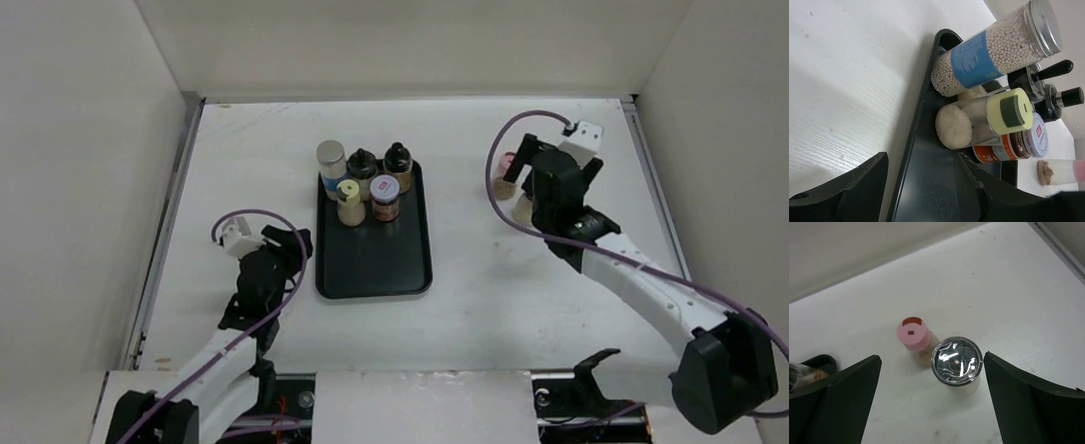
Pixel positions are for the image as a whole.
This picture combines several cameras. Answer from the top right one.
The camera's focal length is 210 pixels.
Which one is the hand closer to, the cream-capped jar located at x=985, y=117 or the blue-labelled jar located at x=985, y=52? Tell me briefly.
Nearer: the cream-capped jar
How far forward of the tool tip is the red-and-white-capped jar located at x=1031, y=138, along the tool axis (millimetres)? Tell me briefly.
Something like 78 millimeters.
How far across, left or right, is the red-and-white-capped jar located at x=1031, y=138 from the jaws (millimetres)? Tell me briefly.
Should be 134 millimeters right.
